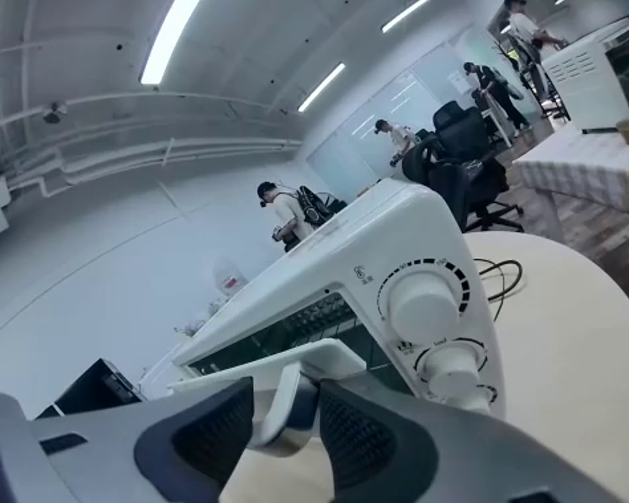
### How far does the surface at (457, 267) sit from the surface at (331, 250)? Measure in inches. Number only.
2.8

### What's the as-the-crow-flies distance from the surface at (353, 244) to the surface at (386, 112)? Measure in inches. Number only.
228.5

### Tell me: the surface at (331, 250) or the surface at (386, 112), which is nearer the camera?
surface at (331, 250)

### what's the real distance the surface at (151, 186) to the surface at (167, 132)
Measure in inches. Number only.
41.7

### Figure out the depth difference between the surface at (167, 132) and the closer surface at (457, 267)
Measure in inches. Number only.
96.6

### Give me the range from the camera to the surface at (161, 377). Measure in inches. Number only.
28.5

